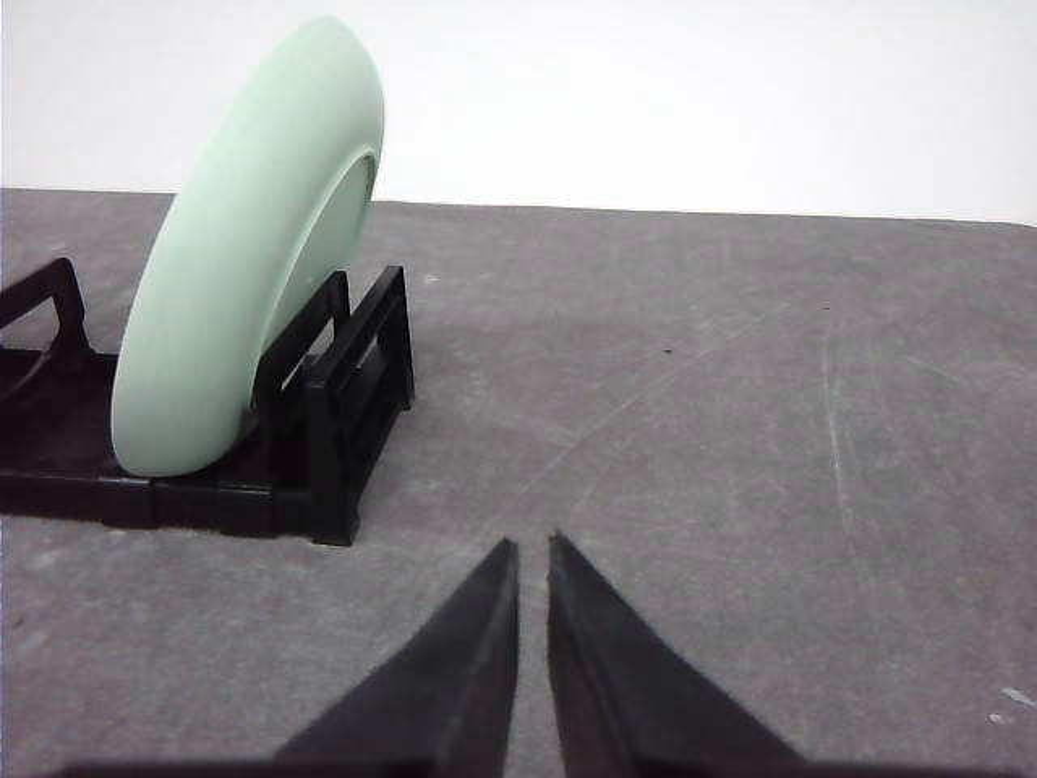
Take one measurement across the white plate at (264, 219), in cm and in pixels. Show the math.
Real size ≈ 17.6 cm
Edges: (121, 464), (367, 54)
Apparent size = √((367 − 121)² + (464 − 54)²) = 478 px
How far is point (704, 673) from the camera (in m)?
0.254
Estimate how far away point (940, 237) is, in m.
0.645
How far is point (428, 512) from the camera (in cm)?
32.3
